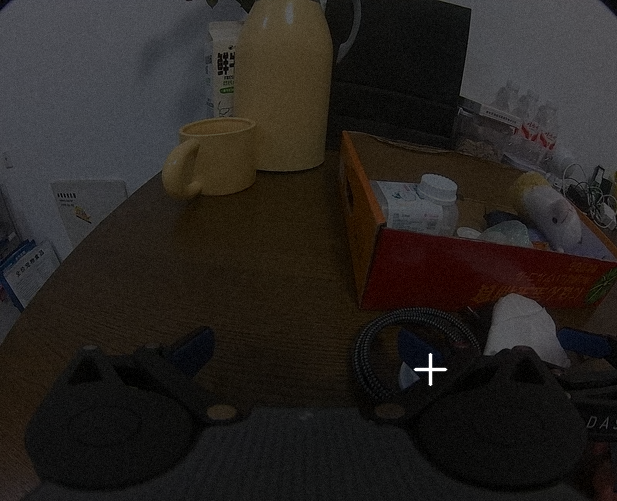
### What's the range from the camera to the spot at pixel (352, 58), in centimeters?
39.4

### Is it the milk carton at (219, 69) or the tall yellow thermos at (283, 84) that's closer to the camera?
tall yellow thermos

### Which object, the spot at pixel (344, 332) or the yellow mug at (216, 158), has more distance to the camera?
yellow mug at (216, 158)

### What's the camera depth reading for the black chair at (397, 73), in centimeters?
39.5

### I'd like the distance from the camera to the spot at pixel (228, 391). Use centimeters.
14.3

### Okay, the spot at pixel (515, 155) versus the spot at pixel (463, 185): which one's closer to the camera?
spot at pixel (463, 185)

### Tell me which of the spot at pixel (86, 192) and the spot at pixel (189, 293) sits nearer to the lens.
spot at pixel (189, 293)

